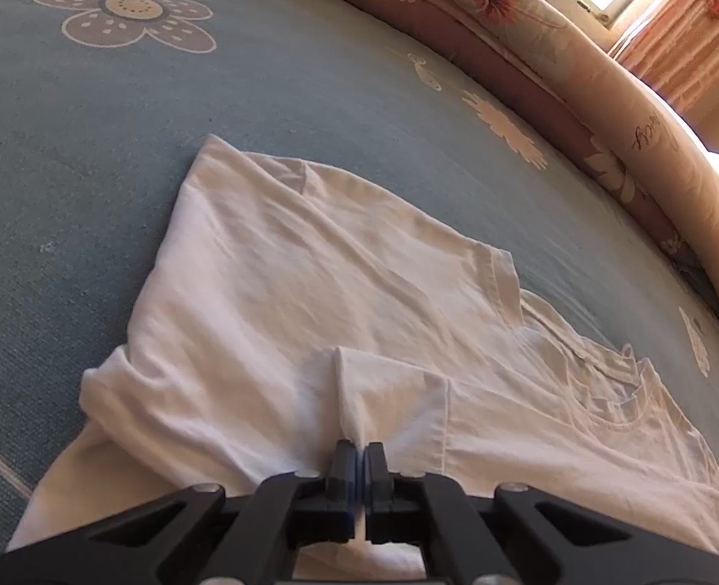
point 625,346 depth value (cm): 35.6
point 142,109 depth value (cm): 21.8
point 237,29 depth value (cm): 35.3
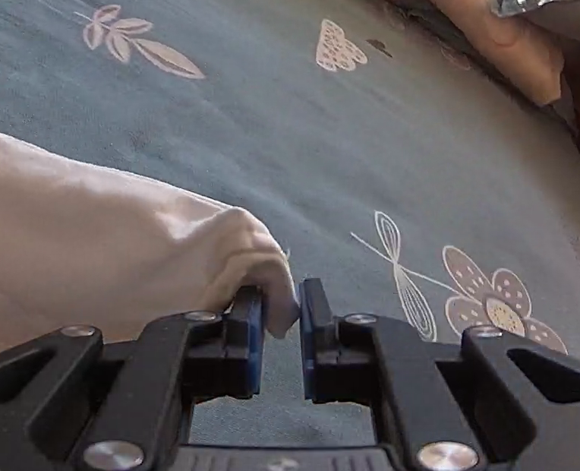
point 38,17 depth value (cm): 40.2
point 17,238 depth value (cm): 12.9
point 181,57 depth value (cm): 46.9
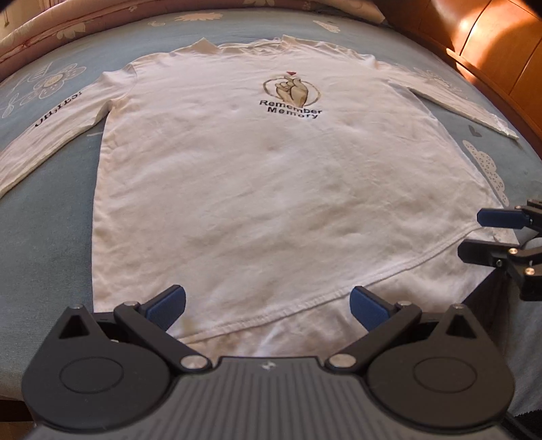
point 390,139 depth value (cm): 26.9
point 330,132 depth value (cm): 25.5
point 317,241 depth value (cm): 18.9
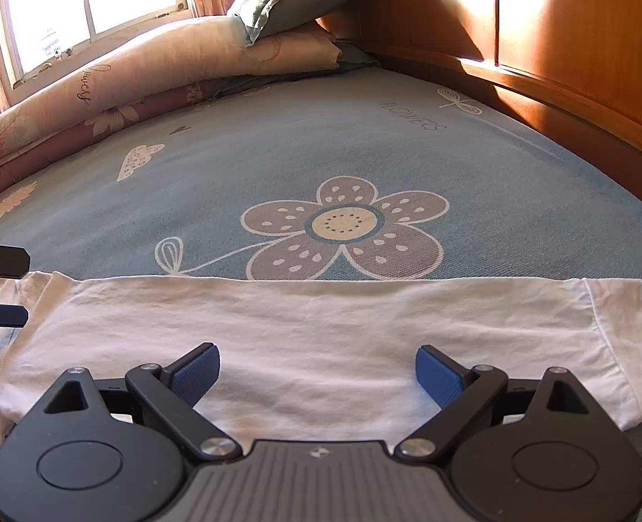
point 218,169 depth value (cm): 35.5
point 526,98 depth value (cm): 35.8
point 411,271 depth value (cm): 19.7
